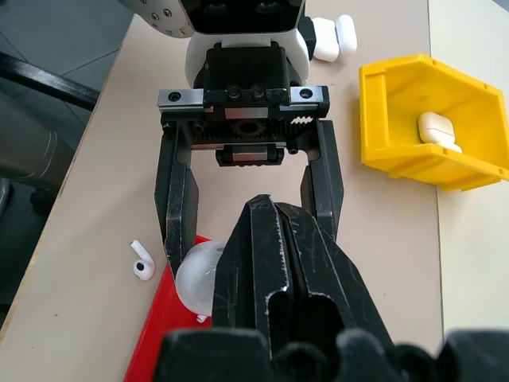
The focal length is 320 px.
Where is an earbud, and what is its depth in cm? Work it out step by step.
Position in the image: (144, 267)
Endpoints: (141, 244), (145, 280)
Size in the image = sqrt((145 - 141)^2 + (280 - 244)^2) = 36 px
Physical size: about 2.7 cm
Depth = focal length * physical size / size in the image = 320 * 2.7 / 36 = 24.0 cm
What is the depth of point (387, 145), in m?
0.305
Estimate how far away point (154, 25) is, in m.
0.222
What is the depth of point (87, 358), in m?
0.208
